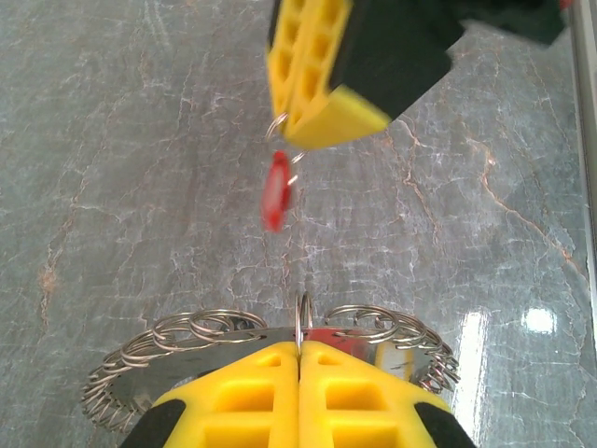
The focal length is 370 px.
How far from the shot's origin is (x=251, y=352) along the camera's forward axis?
0.10 metres

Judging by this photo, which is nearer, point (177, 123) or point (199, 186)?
point (199, 186)

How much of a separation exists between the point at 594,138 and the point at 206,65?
0.38 metres

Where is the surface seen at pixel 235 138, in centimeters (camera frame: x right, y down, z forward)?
(-5.2, -7.6, 32.5)

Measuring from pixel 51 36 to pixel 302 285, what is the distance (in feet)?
1.28

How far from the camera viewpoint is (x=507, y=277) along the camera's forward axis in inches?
10.29

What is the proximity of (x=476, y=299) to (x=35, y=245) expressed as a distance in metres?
0.32

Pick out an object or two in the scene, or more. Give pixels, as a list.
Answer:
- red-tagged key [274,191]

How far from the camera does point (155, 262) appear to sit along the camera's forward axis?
0.850ft

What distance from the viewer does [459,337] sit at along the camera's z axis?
238mm

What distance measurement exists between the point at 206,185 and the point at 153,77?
0.15 metres

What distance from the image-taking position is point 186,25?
0.41 metres

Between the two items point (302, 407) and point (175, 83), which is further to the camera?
point (175, 83)

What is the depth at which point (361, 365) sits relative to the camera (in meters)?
0.08

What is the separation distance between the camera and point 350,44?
114mm

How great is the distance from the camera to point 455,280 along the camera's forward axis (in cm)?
25.9

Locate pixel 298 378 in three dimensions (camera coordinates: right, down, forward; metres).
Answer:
(0.001, 0.030, 0.073)

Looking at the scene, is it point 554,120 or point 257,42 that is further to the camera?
point 257,42
